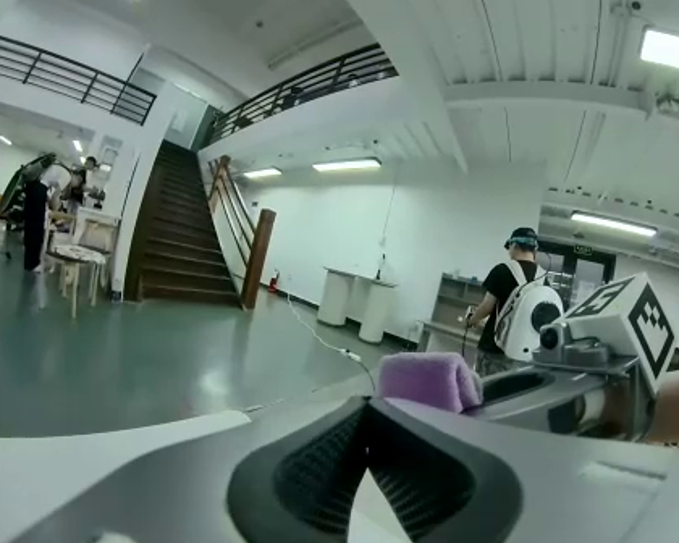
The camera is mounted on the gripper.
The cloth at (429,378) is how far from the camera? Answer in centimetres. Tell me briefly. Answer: Along the camera's viewing axis, the cloth at (429,378) is 13.0 centimetres out.
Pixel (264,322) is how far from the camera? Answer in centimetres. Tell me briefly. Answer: Along the camera's viewing axis, pixel (264,322) is 267.3 centimetres out.
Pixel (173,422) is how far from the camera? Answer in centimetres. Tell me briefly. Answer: Along the camera's viewing axis, pixel (173,422) is 42.4 centimetres out.
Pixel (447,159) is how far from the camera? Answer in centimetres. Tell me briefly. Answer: Along the camera's viewing axis, pixel (447,159) is 304.3 centimetres out.
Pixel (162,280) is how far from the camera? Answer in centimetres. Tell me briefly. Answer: Along the camera's viewing axis, pixel (162,280) is 249.1 centimetres out.
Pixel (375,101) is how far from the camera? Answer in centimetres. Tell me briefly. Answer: Along the camera's viewing axis, pixel (375,101) is 238.5 centimetres out.
